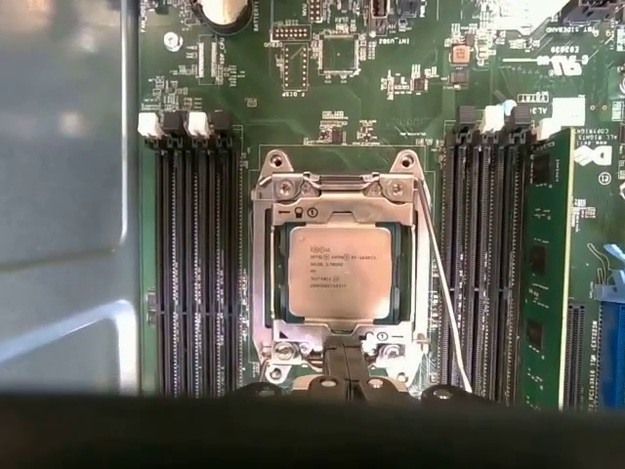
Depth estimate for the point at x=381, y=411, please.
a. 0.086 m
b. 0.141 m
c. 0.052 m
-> a
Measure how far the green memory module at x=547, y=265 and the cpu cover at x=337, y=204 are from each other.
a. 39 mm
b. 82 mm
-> b
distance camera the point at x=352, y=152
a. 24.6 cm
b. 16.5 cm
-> b
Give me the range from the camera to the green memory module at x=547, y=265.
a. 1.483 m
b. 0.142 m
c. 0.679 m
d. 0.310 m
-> b
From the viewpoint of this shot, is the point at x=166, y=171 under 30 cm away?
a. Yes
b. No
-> a
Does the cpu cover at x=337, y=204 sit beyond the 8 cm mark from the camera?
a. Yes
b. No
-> a
